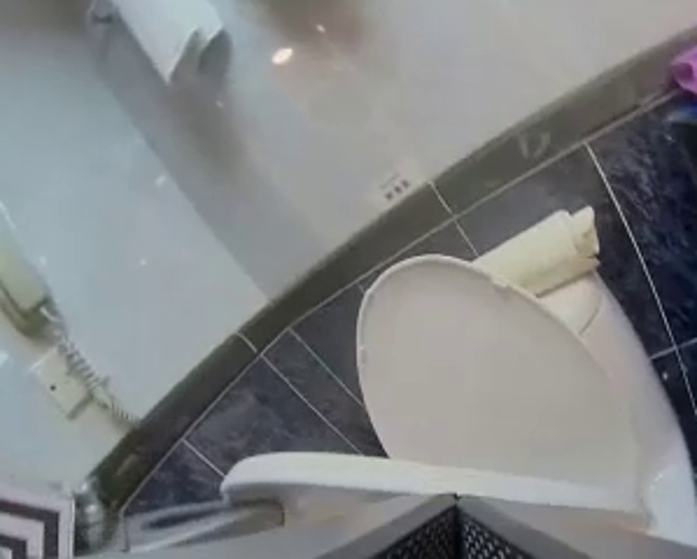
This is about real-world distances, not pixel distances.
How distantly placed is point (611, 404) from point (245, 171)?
0.704 metres

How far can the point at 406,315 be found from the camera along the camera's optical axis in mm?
434

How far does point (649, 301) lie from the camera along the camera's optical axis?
0.434 metres

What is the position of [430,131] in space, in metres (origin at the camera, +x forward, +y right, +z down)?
(0.501, 0.111, -0.223)

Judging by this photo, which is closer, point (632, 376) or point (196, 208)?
point (632, 376)

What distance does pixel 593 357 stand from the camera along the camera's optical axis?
0.298 meters

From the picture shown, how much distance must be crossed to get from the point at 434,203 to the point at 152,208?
0.562m

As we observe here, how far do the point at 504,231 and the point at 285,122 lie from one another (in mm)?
408

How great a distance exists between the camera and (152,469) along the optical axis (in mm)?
502

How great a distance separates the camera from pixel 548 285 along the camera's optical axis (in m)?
0.410

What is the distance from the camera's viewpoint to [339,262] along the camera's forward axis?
679 millimetres

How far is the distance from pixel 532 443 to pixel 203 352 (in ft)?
1.908

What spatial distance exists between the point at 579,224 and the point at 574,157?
104mm

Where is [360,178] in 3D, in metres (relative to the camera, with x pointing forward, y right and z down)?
(0.585, 0.015, -0.167)

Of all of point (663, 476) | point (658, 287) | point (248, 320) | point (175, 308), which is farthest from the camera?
point (248, 320)

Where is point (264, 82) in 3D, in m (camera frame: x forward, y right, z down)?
(0.585, -0.153, -0.329)

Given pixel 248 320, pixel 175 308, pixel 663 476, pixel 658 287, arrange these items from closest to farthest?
pixel 663 476, pixel 658 287, pixel 175 308, pixel 248 320

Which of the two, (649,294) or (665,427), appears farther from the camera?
(649,294)

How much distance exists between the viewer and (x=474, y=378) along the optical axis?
0.402m

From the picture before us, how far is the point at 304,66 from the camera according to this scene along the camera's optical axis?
0.544 m

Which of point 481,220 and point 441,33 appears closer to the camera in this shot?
point 441,33

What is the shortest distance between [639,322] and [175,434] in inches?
31.66

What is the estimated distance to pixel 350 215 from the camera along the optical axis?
62.5 centimetres
